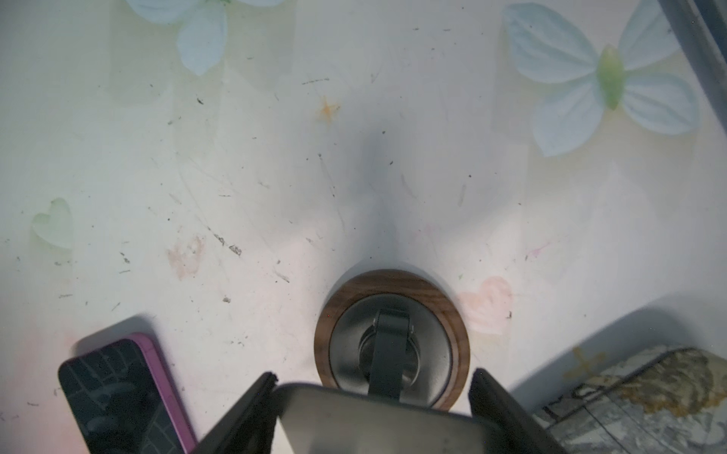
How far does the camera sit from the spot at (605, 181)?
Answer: It's 145 millimetres away.
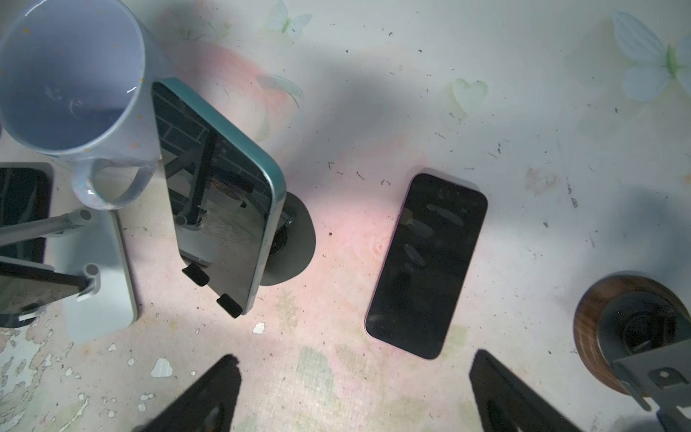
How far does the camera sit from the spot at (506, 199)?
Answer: It's 226 millimetres away.
